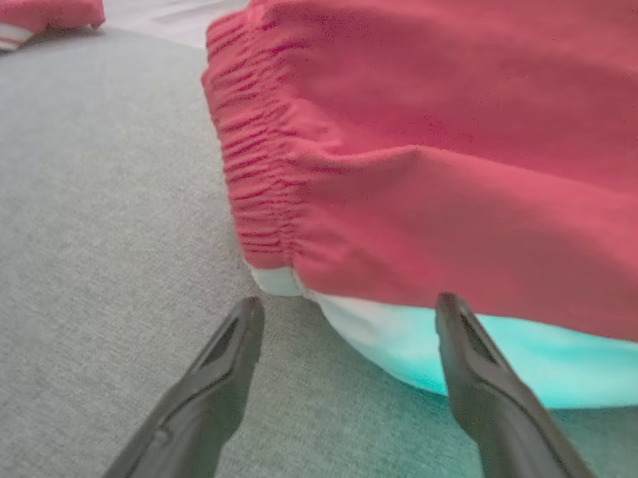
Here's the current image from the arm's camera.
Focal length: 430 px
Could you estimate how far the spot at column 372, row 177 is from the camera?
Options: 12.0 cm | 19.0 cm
12.0 cm
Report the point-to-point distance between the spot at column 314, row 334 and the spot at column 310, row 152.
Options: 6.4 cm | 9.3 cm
6.4 cm
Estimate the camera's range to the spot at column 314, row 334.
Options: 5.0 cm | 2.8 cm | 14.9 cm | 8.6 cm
14.9 cm
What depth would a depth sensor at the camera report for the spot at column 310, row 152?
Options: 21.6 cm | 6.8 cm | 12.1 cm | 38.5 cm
12.1 cm
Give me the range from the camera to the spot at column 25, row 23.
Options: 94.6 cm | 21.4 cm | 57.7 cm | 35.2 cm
35.2 cm
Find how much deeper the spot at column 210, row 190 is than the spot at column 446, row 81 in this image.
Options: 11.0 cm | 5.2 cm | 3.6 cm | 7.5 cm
7.5 cm
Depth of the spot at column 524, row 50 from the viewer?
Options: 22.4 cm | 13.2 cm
13.2 cm
